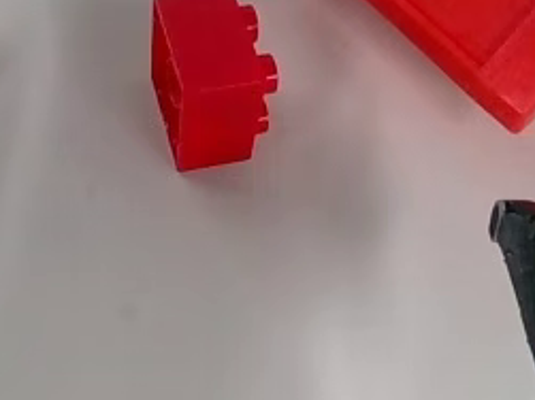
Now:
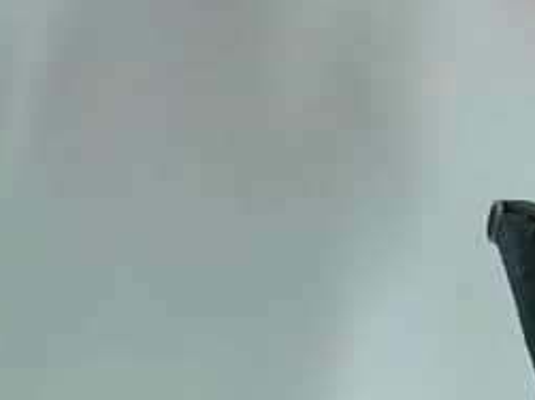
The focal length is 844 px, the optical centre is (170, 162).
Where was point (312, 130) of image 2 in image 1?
[196, 254]
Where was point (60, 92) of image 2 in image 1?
out of view
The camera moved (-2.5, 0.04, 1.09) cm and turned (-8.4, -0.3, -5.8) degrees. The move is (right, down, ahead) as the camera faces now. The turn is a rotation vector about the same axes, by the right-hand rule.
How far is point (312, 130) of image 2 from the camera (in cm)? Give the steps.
Match in image 1: (196, 254)
Lens distortion: small
Without the rotation = (196, 254) rotated by (8.4, 0.3, 5.8) degrees = (197, 132)
Disparity in x = 197 - 312 = -115 px
Pixels from centre = 197 - 170 = 27 px
Depth = (focal length * move right - pixels from centre * move ahead) / disparity = (844 * (-2.5) - 27 * 1.09) / (-115) = (-2110 - 29.43) / (-115) = -2139.43 / (-115) = 18.6 cm
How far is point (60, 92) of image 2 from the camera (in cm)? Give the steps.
Match in image 1: out of view, so can't triangulate
Estimated depth ≈ 18.9 cm
